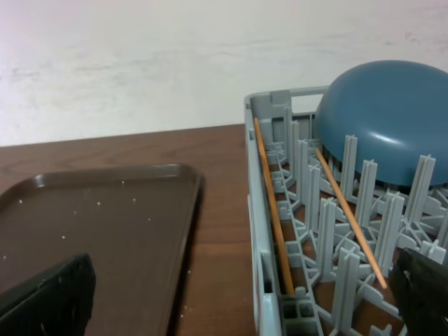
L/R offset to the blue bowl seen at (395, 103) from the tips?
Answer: 7.1 inches right, approximately.
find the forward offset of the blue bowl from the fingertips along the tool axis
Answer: That'd be 10.9 inches.
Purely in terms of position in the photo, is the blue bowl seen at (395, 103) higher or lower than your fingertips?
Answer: In the photo, the blue bowl seen at (395, 103) appears higher than the fingertips.
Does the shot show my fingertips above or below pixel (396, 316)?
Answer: In the shot, the fingertips are above pixel (396, 316).
